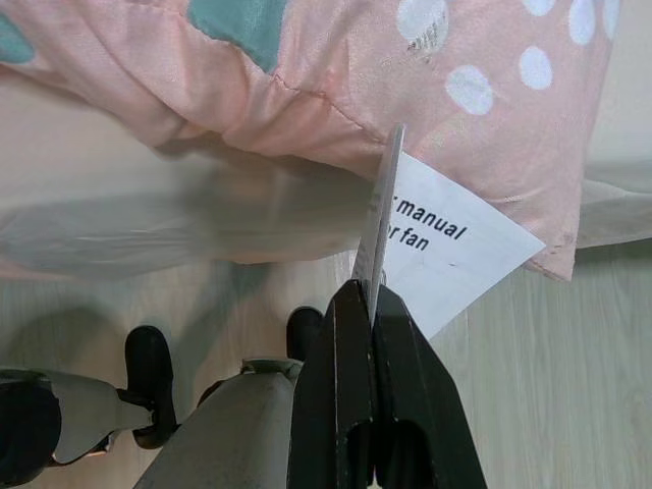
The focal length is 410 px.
estimated 3D distance, the white paper fan manual at pixel <449, 246> to point <560, 404>	72.0 cm
point <560, 404> vs the white paper fan manual at pixel <449, 246> farther	point <560, 404>
depth to point <495, 65>	13.1 cm
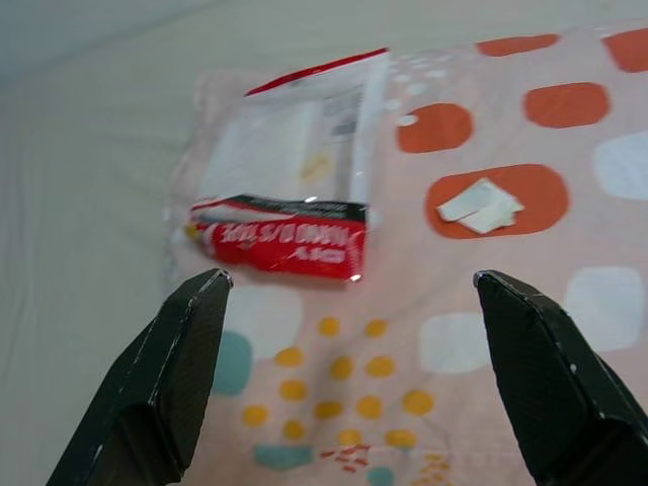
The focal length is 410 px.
estimated 3D distance, the red packet at pixel <281, 240> to point <135, 410>	17.7 cm
point <43, 278> vs the red packet at pixel <281, 240> farther	point <43, 278>
depth to point <52, 63>	75.9 cm
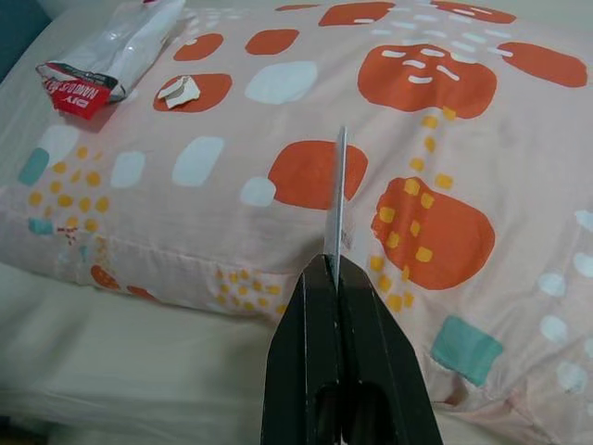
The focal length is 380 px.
estimated 3D distance, point <452, 58> to point <289, 133>	12.8 cm
point <112, 279> vs point <113, 311> farther	point <113, 311>
depth to point <208, 38>	36.6 cm
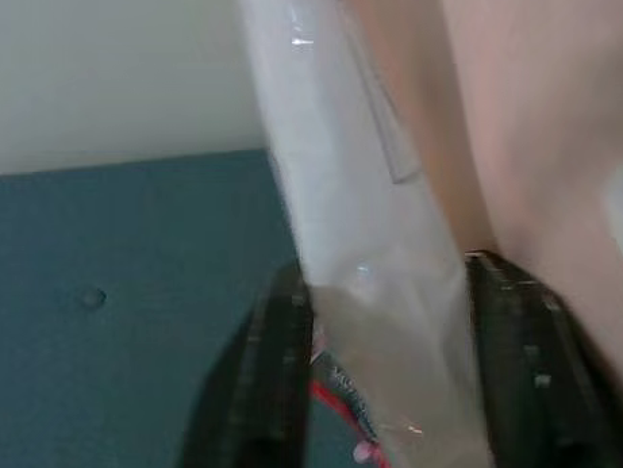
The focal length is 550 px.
estimated 3D distance, point <191, 149> to point <518, 38>	77.5 cm
point <506, 213> vs point <284, 441> farther	point <506, 213>
depth to point <345, 204>	8.9 cm
